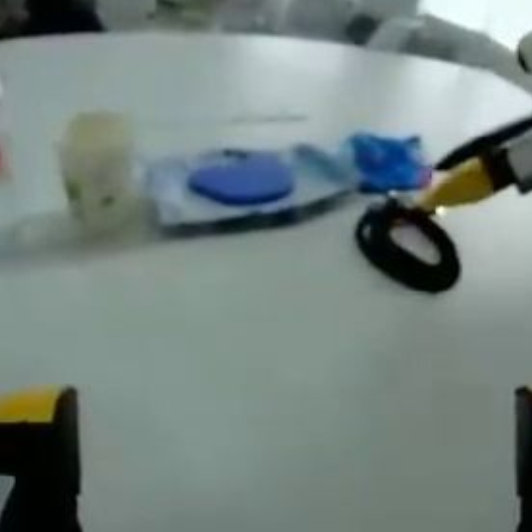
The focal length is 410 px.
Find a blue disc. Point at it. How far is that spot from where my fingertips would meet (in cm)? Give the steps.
Where the fingertips would meet: pixel (286, 377), depth ≈ 12.4 cm
Blue disc: pixel (241, 180), depth ≈ 39.5 cm
Ahead = object depth − fingertip depth = 39.5 − 12.4 = 27.1 cm
Right of the fingertips ≈ -4.9 cm
Down from the fingertips ≈ -8.8 cm
Distance = √(ahead² + right² + down²) = √(27.1² + (-4.9)² + (-8.8)²) = 28.9 cm
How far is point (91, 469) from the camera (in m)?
0.159
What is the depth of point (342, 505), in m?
0.173
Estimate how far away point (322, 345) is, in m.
0.264
